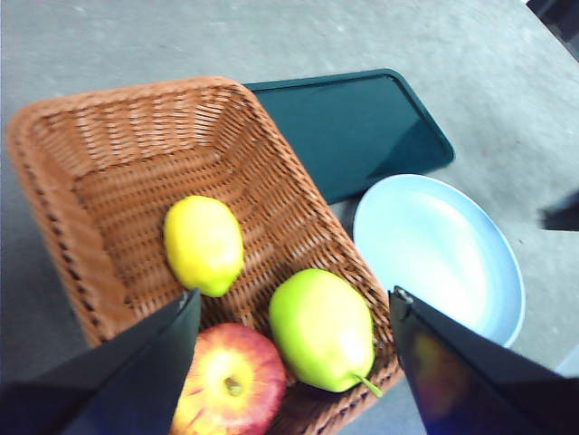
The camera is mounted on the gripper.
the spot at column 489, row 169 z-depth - 0.56 meters
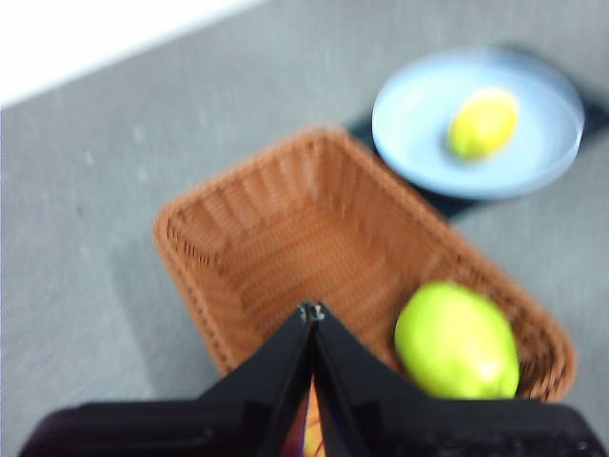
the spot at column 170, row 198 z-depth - 0.47 meters
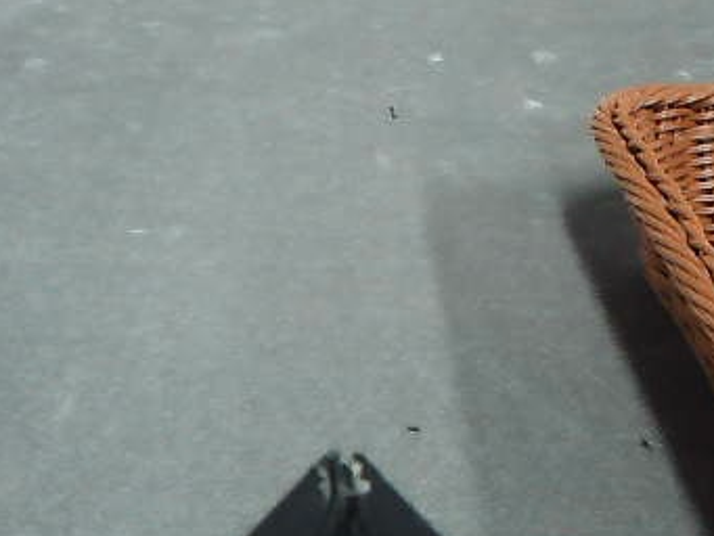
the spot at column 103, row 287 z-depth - 0.36 meters
